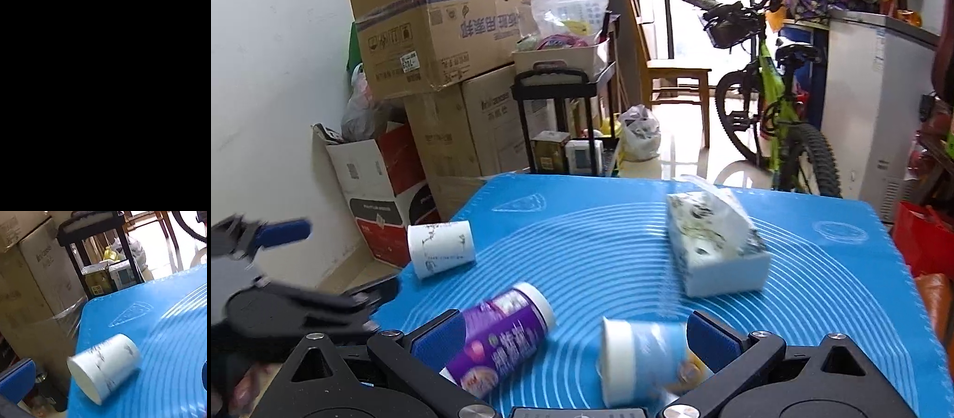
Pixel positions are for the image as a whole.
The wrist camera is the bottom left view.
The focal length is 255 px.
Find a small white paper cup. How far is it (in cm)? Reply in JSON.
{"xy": [104, 371], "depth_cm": 29.4}
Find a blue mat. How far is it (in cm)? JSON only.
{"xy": [188, 323], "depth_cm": 38.5}
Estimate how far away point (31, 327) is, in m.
0.775
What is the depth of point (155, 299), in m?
0.477
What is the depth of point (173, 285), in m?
0.496
